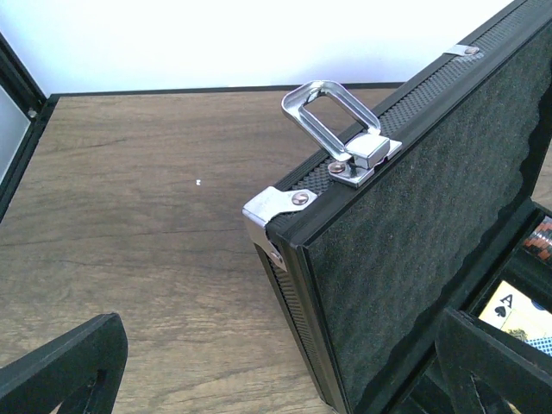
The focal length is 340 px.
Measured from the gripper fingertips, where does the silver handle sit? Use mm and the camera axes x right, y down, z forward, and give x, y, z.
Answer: (5, -74, 28)
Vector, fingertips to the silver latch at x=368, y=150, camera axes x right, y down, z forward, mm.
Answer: (29, -54, 16)
